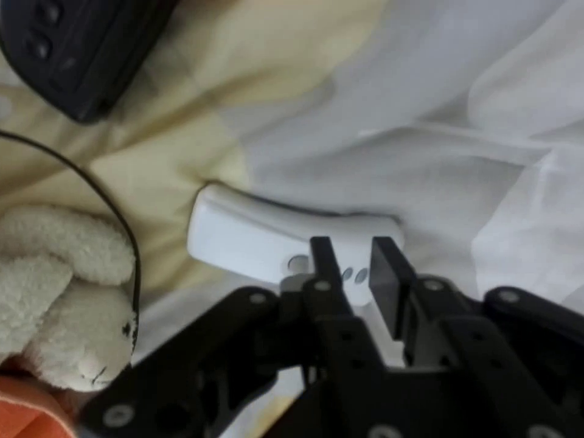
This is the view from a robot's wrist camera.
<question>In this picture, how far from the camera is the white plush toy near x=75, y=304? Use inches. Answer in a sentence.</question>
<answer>From where the picture was taken, the white plush toy near x=75, y=304 is about 9.3 inches away.</answer>
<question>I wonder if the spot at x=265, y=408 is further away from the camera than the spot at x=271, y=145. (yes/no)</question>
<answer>Yes.</answer>
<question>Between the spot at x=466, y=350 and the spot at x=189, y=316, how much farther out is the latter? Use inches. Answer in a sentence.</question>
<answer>From the camera, the spot at x=189, y=316 is more distant than the spot at x=466, y=350 by 8.2 inches.</answer>
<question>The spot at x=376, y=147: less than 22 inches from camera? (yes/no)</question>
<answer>Yes.</answer>
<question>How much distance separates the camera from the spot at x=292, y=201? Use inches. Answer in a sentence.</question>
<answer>Seen from the camera, the spot at x=292, y=201 lies at a depth of 10.3 inches.</answer>
